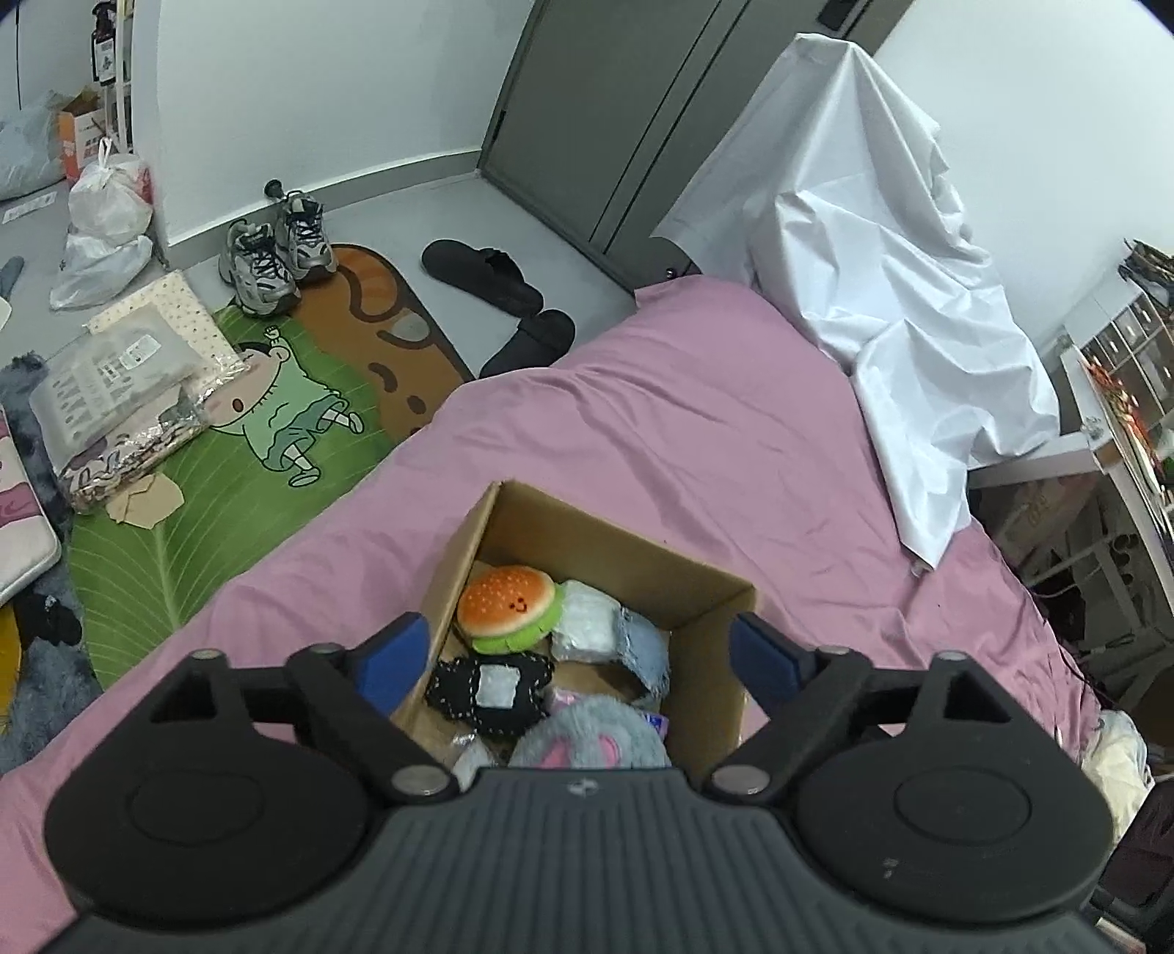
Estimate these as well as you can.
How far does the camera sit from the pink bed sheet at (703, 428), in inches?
17.8 in
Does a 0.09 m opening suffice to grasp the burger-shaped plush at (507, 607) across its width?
yes
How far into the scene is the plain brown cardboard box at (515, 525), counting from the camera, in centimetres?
28.5 cm
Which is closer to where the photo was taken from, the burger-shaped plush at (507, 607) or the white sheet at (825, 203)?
the burger-shaped plush
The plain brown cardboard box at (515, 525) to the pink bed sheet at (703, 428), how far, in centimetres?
22.7 cm
